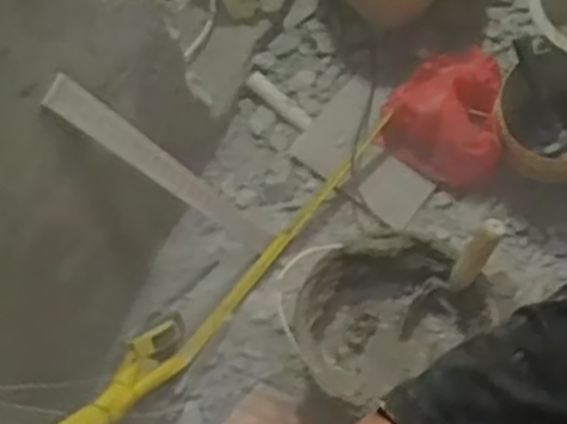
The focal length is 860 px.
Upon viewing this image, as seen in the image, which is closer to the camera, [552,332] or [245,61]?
[552,332]

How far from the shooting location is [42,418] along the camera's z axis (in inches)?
41.94

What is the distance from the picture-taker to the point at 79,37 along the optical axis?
91.8cm

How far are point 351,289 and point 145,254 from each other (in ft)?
1.104

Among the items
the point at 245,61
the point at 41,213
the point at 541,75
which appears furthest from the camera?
the point at 245,61

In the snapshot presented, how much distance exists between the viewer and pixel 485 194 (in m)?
1.378

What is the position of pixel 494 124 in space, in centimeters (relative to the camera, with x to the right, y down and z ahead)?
(32.0, -13.2, 127.4)

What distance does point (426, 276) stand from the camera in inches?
47.54

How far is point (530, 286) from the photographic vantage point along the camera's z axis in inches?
52.33

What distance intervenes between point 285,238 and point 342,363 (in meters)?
0.254

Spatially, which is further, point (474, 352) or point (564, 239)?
point (564, 239)

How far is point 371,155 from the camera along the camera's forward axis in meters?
1.394

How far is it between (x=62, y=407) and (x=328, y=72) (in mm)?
688

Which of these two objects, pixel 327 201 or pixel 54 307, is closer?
pixel 54 307

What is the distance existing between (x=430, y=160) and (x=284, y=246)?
0.272m

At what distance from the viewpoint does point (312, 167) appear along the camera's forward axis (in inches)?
56.38

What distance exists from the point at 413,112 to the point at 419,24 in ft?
0.681

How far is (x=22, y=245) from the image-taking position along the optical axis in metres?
0.989

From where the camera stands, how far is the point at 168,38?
110.6 centimetres

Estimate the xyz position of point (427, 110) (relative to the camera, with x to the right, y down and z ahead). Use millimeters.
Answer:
(226, -159, 1327)

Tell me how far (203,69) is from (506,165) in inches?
20.07

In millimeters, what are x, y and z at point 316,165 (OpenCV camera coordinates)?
(55, -78, 1432)

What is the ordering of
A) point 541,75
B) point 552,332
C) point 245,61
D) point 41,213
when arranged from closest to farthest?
point 552,332, point 41,213, point 541,75, point 245,61
